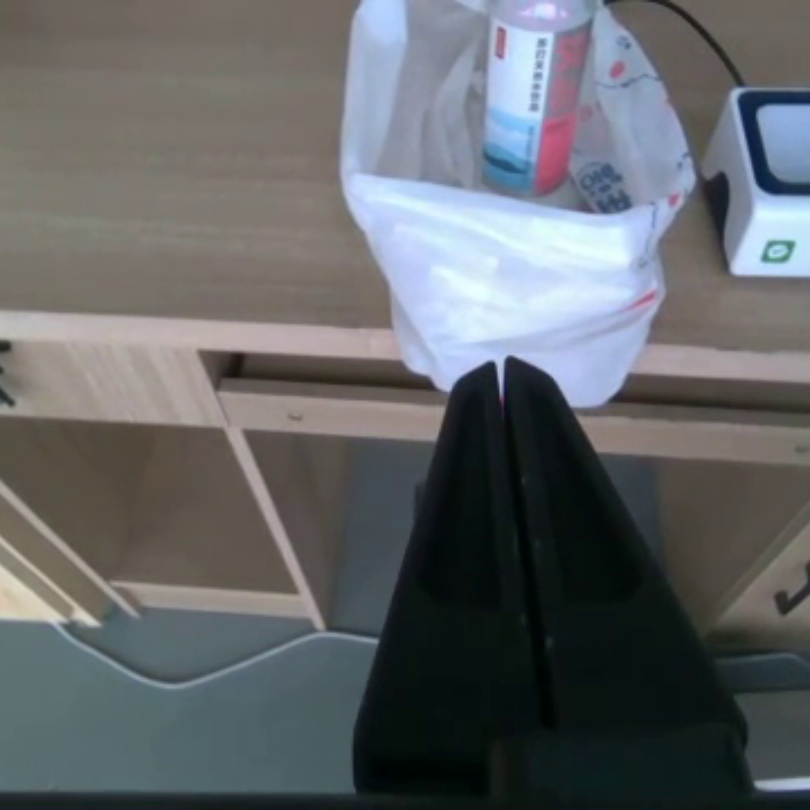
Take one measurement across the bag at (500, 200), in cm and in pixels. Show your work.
Actual span: about 17.4 cm
Edges: (344, 189), (674, 214)
Span in the image = sqrt((674 - 344)^2 + (214 - 189)^2) = 331 px
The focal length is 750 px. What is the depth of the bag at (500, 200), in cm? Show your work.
Depth = focal length * actual span / span in the image = 750 * 17.4 / 331 = 39.4 cm
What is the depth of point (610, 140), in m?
0.478
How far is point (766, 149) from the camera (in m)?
0.463
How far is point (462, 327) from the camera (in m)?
0.386
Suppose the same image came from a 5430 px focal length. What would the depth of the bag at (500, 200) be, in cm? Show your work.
Depth = focal length * actual span / span in the image = 5430 * 17.4 / 331 = 285.4 cm
